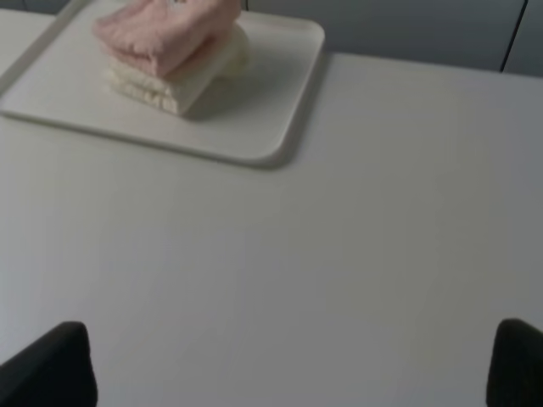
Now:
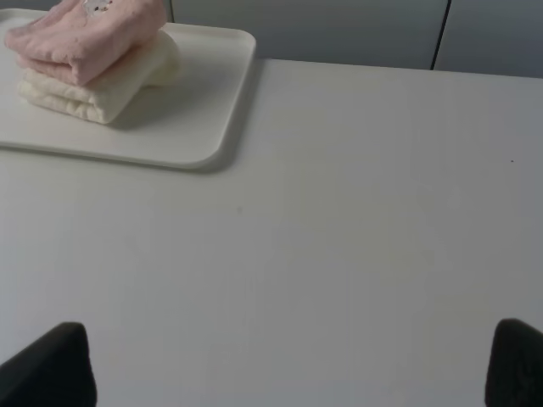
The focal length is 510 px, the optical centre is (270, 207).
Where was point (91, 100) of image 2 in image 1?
[167, 91]
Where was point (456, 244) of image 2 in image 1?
[508, 257]
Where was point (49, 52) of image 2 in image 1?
[132, 44]
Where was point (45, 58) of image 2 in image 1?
[128, 49]
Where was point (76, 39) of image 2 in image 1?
[157, 33]
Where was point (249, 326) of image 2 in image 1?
[297, 317]
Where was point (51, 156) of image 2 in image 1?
[128, 141]
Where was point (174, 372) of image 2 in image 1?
[227, 353]
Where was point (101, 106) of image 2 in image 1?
[175, 98]
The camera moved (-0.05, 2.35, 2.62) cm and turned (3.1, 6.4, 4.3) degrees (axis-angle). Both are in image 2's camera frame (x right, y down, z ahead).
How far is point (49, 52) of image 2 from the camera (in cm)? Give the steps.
Same point in image 1: (132, 44)
Lens distortion: small
Corrected for the turn = (132, 44) rotated by (-3.1, -6.4, -4.3) degrees = (60, 81)
Shift in y = 81 - 52 = 29 px
Pixels from centre = 81 - 207 = -126 px
Depth = (focal length * move down - pixels from centre * move ahead) / shift = (510 * 2.35 - (-126) * 2.62) / 29 = (1198.5 - (-330.12)) / 29 = 1528.62 / 29 = 52.7 cm
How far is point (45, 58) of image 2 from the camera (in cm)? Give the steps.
Same point in image 1: (128, 49)
Lens distortion: small
Corrected for the turn = (128, 49) rotated by (-3.1, -6.4, -4.3) degrees = (56, 87)
Shift in y = 87 - 58 = 29 px
Pixels from centre = 87 - 207 = -120 px
Depth = (focal length * move down - pixels from centre * move ahead) / shift = (510 * 2.35 - (-120) * 2.62) / 29 = (1198.5 - (-314.4)) / 29 = 1512.9 / 29 = 52.2 cm
